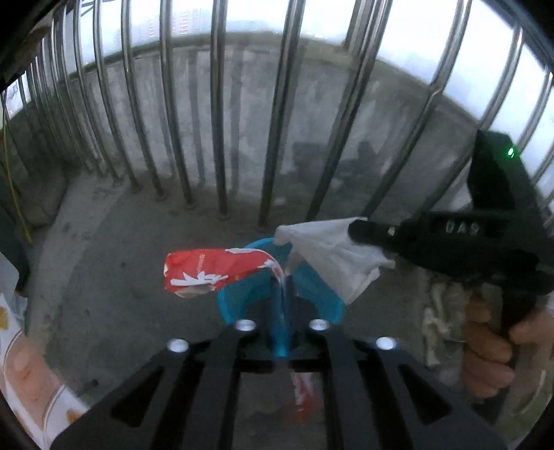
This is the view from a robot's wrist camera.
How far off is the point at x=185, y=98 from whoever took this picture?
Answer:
50.0 centimeters
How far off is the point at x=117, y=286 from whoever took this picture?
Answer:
52.7 centimeters
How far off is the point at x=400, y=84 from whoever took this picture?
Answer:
33.9 centimeters
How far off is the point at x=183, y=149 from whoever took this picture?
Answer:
66.2 centimeters
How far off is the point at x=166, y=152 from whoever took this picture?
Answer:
69.2 centimeters
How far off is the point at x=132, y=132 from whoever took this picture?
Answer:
62.3 centimeters
